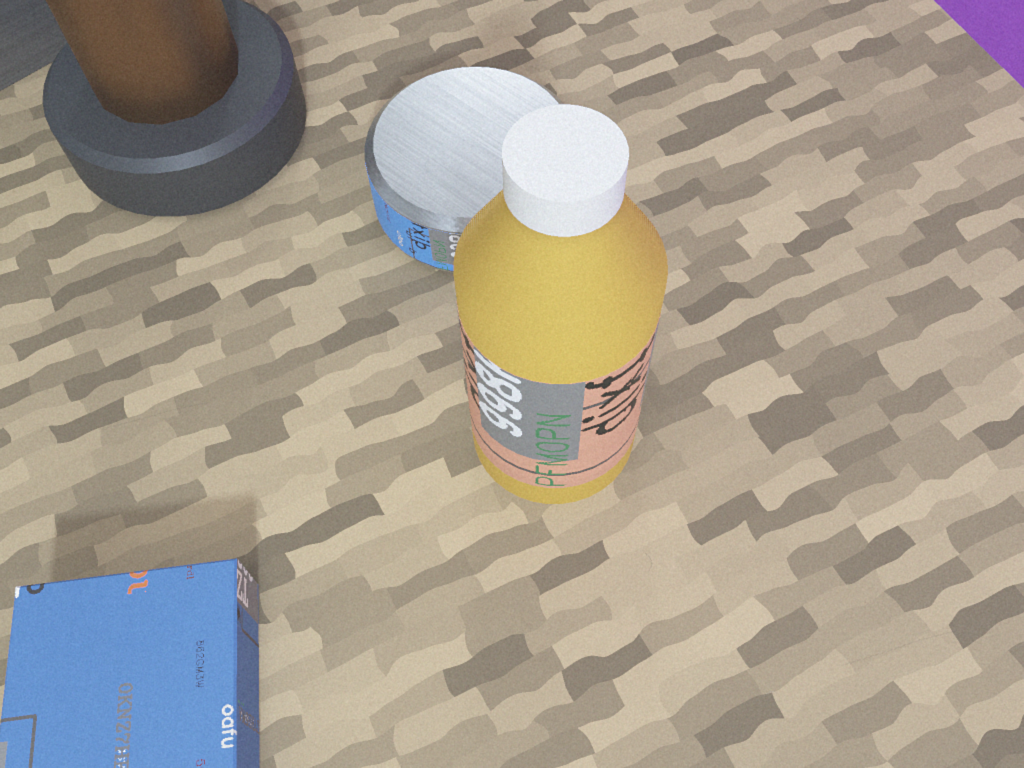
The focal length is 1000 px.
**Find the distance between pixel (211, 394) and the bottle at (558, 308). Answer in a sentence.**
Pixel (211, 394) and the bottle at (558, 308) are 17.6 centimetres apart.

**what's the real distance pixel (168, 730) to pixel (907, 241)
Answer in a sentence.**
The distance from pixel (168, 730) to pixel (907, 241) is 32.5 centimetres.

**Relative to the camera, is pixel (907, 241) farther off than the bottle at (558, 308)?**
Yep.

**Depth estimate for pixel (168, 730), please. Answer in a sentence.**
The range from the camera to pixel (168, 730) is 28.9 centimetres.

**Estimate depth: pixel (34, 33). Answer in a sentence.**
The estimated depth of pixel (34, 33) from the camera is 44.4 centimetres.

**Need the farther of pixel (187, 675) and pixel (211, 394) from the camera. Answer in a sentence.**
In this photo, of pixel (187, 675) and pixel (211, 394), the more distant one is pixel (211, 394).

**Which sits in front relative to the camera, pixel (151, 689) or pixel (607, 278)? Answer in a sentence.**
Between pixel (607, 278) and pixel (151, 689), the nearer to the camera turns out to be pixel (607, 278).

